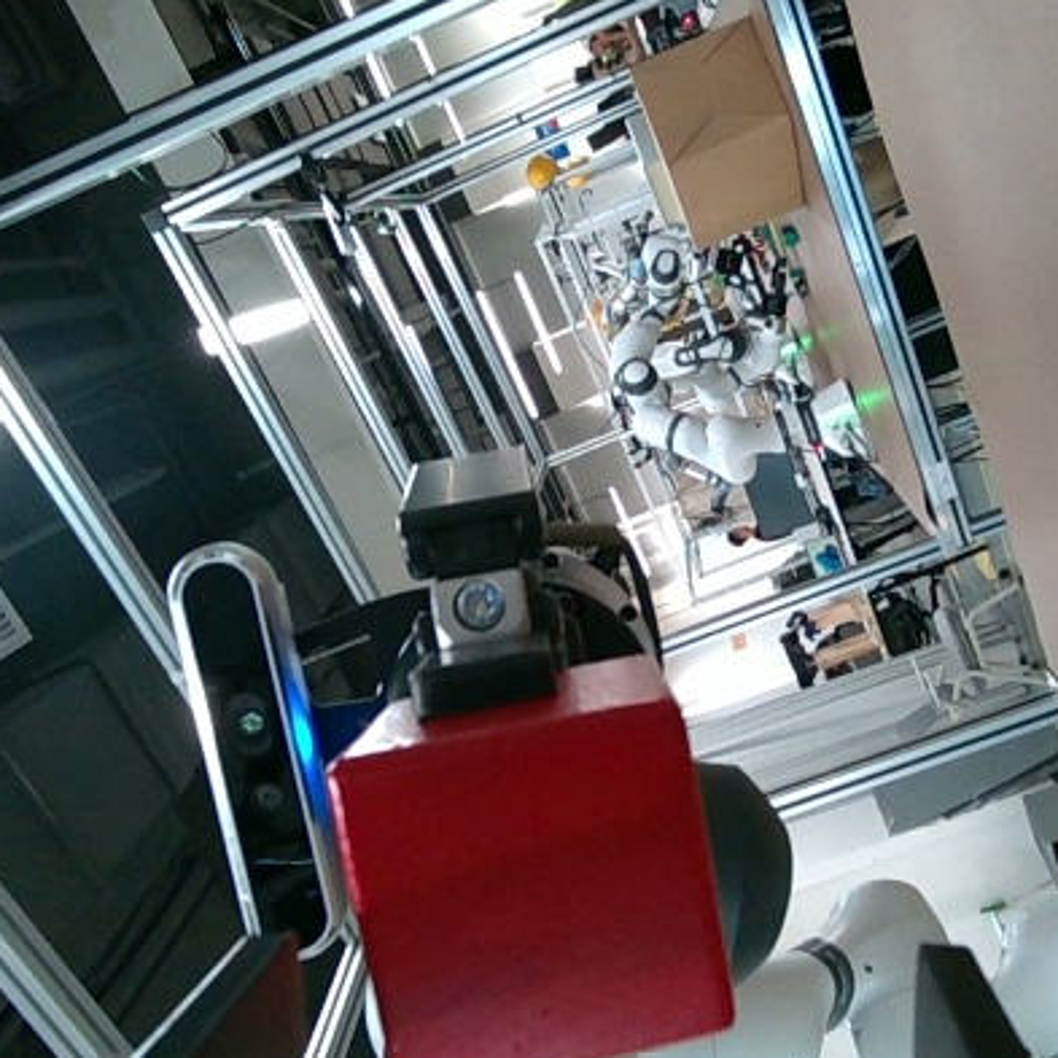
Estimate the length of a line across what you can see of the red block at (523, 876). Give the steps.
Actual span ~ 5.2 cm
Edges: (360, 911), (705, 838)
Span in the image = sqrt((705 - 360)**2 + (911 - 838)**2) = 353 px
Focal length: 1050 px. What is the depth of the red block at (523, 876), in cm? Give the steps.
Distance from the camera = focal length * actual span / span in the image = 1050 * 5.2 / 353 = 15.5 cm
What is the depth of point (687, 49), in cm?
204.8
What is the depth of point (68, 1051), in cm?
105.3
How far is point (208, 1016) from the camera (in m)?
0.125
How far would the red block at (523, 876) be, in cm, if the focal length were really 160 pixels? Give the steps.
Distance from the camera = focal length * actual span / span in the image = 160 * 5.2 / 353 = 2.4 cm
